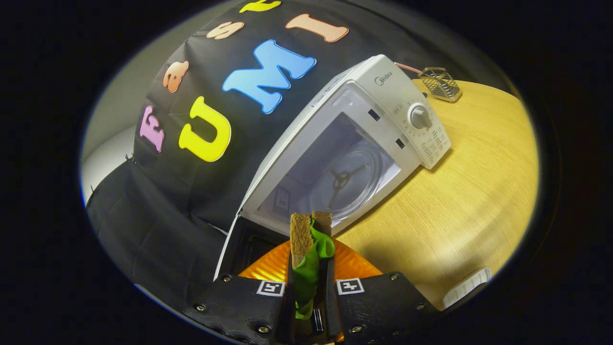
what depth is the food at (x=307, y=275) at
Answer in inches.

I'd estimate 3.4 in.

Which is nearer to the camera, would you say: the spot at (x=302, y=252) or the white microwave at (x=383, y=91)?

The closer one is the spot at (x=302, y=252).

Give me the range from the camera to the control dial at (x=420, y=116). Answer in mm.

Close to 175 mm.

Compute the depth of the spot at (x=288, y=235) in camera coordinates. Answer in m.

Around 0.297 m.

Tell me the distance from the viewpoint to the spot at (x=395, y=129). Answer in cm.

Estimated at 20.4 cm.

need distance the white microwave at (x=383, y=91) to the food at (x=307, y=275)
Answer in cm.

Roughly 23.3 cm in a straight line.

